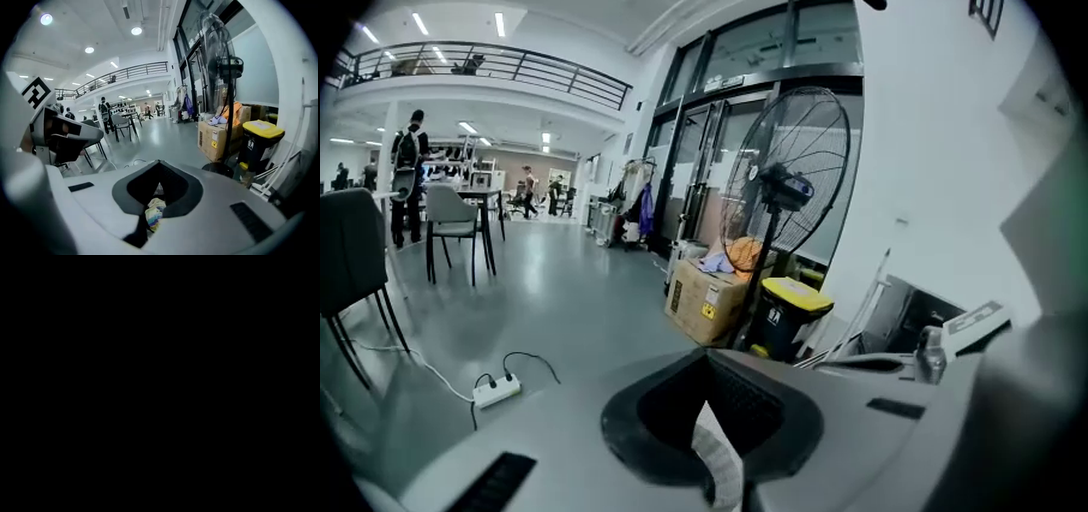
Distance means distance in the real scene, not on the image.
How far is the spot at pixel x=181, y=130 to the spot at pixel x=196, y=126?
0.60 metres.
Estimate the real-world distance between the spot at pixel x=177, y=156 and the spot at pixel x=194, y=127.
1.48 metres.
How much distance separates the camera from the spot at pixel x=194, y=127?
2.33 metres.
How much is the distance from the spot at pixel x=136, y=65 to the spot at pixel x=114, y=114?
4.72 metres.
How far back from the lens is the spot at pixel x=196, y=126?
2.43 metres.
